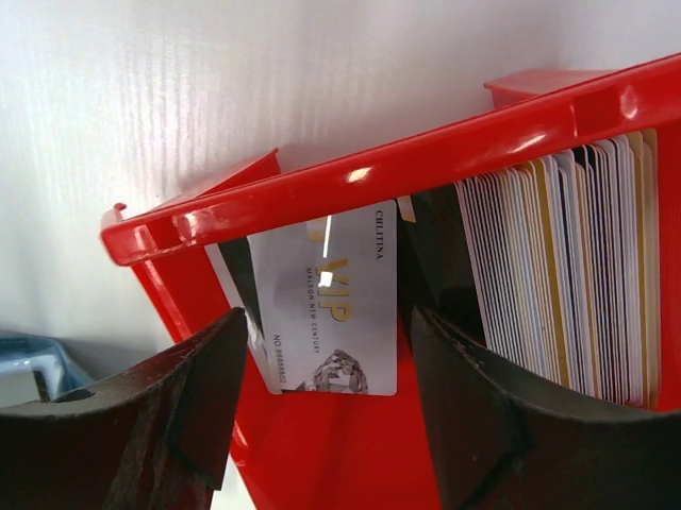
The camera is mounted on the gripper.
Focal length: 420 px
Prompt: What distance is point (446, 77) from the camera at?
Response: roughly 0.143 metres

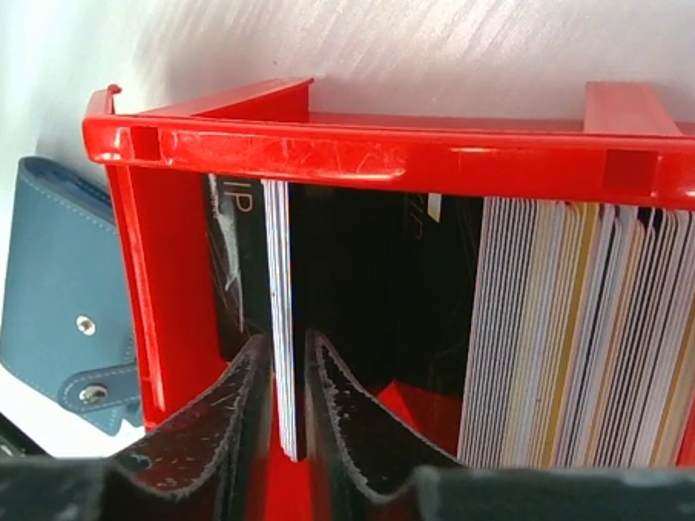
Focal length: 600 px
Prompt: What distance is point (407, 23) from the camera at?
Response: roughly 0.170 metres

